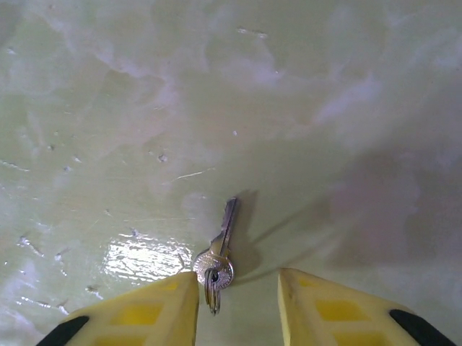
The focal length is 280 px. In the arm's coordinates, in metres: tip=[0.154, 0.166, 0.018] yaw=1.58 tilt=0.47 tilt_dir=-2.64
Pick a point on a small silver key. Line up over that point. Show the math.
Small silver key: at (225, 234)
Where the gripper would land: (243, 273)
Error right in the picture ≈ -0.006 m
Error up in the picture ≈ 0.014 m
Picture right, in the arm's axes = (cos(yaw), sin(yaw)) = (cos(1.58), sin(1.58)) = (-0.009, 1.000)
Picture up, in the arm's axes = (-sin(yaw), cos(yaw)) = (-1.000, -0.009)
Move = error right × picture right + error up × picture up = -0.006 × (-0.009, 1.000) + 0.014 × (-1.000, -0.009) = (-0.014, -0.006) m
Goal = tip + move = (0.154, 0.166) + (-0.014, -0.006) = (0.140, 0.160) m
Distance to move = √((-0.014)² + (-0.006)²) = 0.015 m
Lined up before the move (within 0.02 m)? 0.015 < 0.02, so yes
